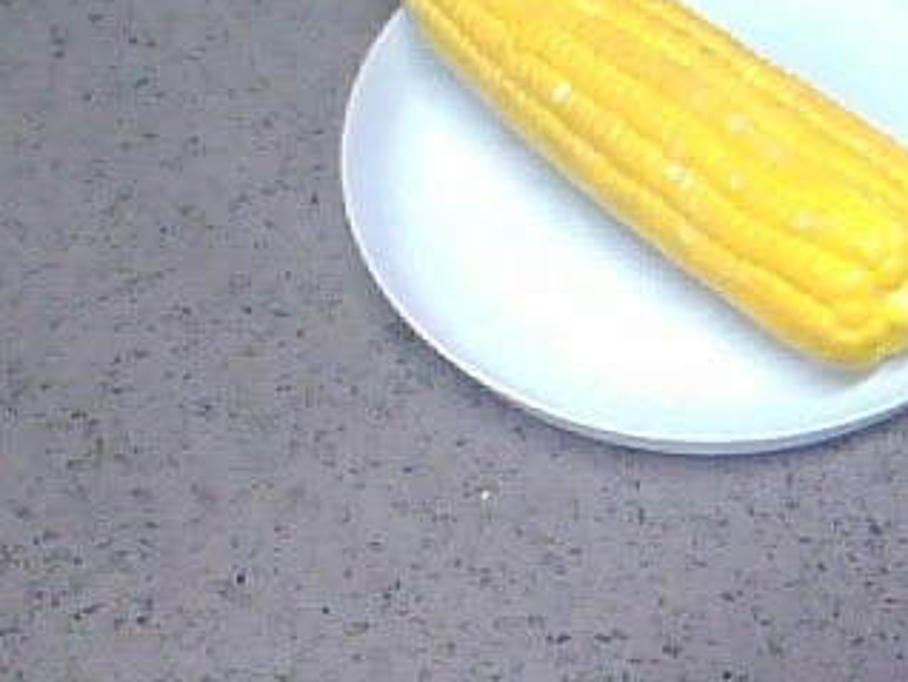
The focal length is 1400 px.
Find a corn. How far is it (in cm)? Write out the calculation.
Location: (746, 172)
Edges: (600, 200), (716, 27)
Apparent size = √((716 - 600)² + (200 - 27)²) = 208 px
Real size ≈ 4.7 cm
Depth = focal length × real size / apparent size = 1400 × 4.7 / 208 = 31.6 cm
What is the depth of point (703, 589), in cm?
30.8
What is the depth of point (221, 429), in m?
0.33
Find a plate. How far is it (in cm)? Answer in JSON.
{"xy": [492, 255], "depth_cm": 35.0}
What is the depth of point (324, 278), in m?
0.35
